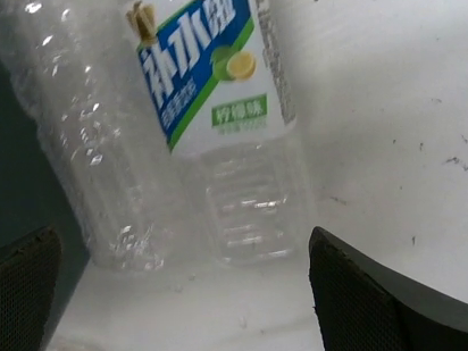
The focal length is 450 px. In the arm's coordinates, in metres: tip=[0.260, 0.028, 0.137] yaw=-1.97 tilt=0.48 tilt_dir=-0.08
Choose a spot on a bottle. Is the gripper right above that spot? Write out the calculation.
Bottle: pixel (193, 1)
Going straight down, the gripper lands at: (215, 156)
Offset right in the image ≈ -0.008 m
Offset up in the image ≈ 0.070 m
Image right, in the arm's axes = (cos(yaw), sin(yaw)) = (cos(-1.97), sin(-1.97)) = (-0.389, -0.921)
Image up, in the arm's axes = (-sin(yaw), cos(yaw)) = (0.921, -0.389)
Move = offset right * image right + offset up * image up = -0.008 * (-0.389, -0.921) + 0.070 * (0.921, -0.389) = (0.068, -0.020) m
Target = tip + move = (0.260, 0.028) + (0.068, -0.020) = (0.328, 0.008) m
Length of the move = sqrt(0.068^2 + (-0.020)^2) = 0.071 m
Lined up (within 0.02 m)? 0.071 >= 0.02, so no
